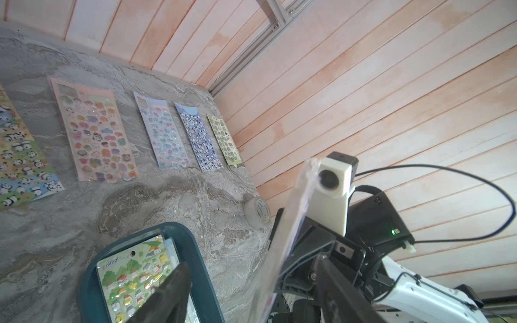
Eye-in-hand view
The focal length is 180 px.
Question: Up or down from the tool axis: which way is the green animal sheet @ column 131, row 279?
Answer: Down.

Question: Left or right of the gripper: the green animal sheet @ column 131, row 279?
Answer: Left.

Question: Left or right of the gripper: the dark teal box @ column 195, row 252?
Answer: Left.

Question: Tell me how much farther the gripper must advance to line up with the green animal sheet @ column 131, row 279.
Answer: Approx. 11.4 cm.

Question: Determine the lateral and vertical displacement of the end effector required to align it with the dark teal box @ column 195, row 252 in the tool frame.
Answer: 10.6 cm left, 19.5 cm down.

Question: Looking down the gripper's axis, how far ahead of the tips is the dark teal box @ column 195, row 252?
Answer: Approx. 16.6 cm.

